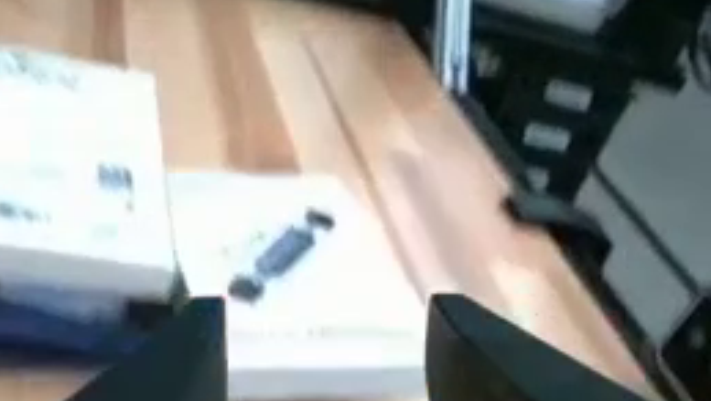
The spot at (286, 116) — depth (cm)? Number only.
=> 53.2
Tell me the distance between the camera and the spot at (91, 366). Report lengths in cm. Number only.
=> 29.5
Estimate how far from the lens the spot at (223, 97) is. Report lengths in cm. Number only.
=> 52.2
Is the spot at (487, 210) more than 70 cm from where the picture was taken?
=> Nope
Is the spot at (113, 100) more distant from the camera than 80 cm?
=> Nope
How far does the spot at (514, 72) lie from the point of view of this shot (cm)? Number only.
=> 79.8
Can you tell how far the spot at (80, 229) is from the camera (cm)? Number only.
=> 28.6
